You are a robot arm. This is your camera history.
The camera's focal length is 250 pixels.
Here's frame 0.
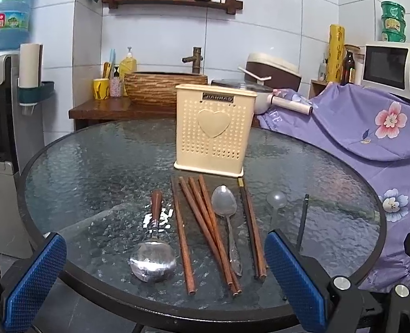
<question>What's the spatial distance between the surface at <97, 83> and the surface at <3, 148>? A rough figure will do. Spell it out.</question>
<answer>Twenty-three inches</answer>
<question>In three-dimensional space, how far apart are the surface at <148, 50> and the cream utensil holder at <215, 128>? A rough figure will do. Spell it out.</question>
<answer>Forty-two inches</answer>
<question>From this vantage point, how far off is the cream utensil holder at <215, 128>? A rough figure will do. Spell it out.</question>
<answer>Seventeen inches</answer>
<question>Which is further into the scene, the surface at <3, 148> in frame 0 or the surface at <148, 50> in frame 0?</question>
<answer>The surface at <148, 50> in frame 0</answer>
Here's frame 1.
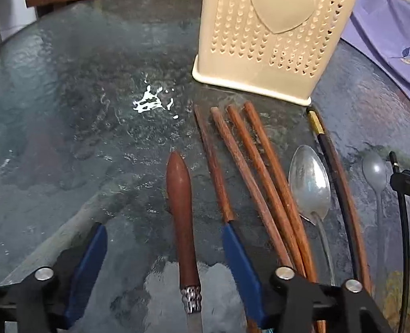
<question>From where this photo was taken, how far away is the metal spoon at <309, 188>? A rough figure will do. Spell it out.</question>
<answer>Seven inches</answer>
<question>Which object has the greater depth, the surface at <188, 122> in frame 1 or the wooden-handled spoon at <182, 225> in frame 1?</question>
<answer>The surface at <188, 122> in frame 1</answer>
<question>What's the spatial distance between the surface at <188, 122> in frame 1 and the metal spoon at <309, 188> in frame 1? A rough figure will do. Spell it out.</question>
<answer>Four inches</answer>
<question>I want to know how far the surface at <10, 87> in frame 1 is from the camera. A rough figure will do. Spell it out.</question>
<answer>Eight inches</answer>
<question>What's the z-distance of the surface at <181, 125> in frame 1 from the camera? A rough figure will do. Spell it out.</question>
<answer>Eight inches</answer>
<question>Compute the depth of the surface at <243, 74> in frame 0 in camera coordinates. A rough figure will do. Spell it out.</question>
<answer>Fifty-four inches</answer>
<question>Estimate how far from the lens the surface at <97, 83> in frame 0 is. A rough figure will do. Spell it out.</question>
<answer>Forty-four inches</answer>
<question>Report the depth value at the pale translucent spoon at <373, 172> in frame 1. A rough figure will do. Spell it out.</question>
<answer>Eight inches</answer>
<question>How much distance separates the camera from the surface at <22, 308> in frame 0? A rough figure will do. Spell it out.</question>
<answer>Two inches</answer>
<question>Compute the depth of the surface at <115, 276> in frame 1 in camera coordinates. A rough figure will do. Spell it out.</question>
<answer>Five inches</answer>
